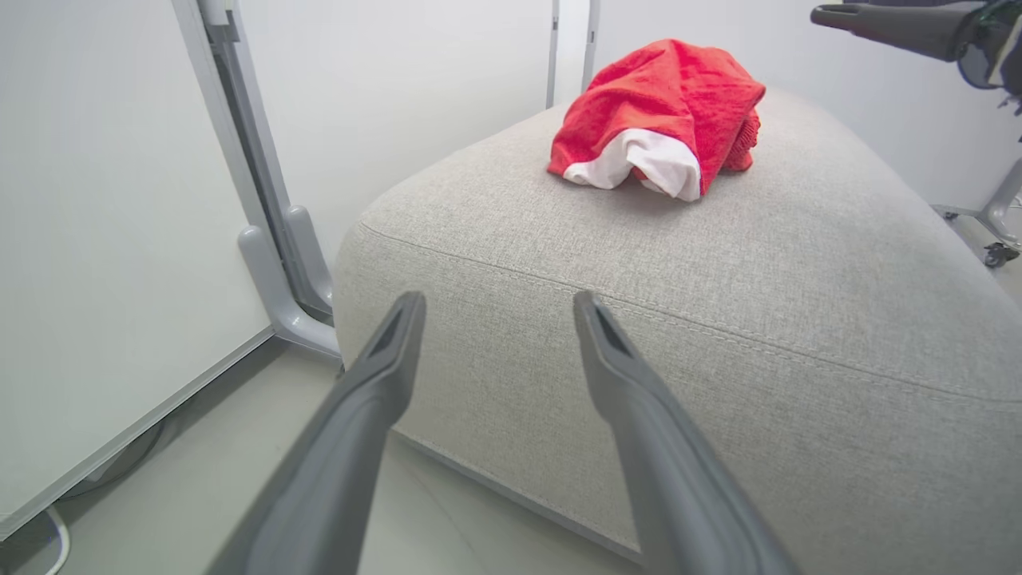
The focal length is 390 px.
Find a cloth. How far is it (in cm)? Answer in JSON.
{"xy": [661, 122], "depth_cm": 26.6}
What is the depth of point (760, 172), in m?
0.353
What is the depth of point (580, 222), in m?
0.298
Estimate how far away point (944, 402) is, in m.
0.190
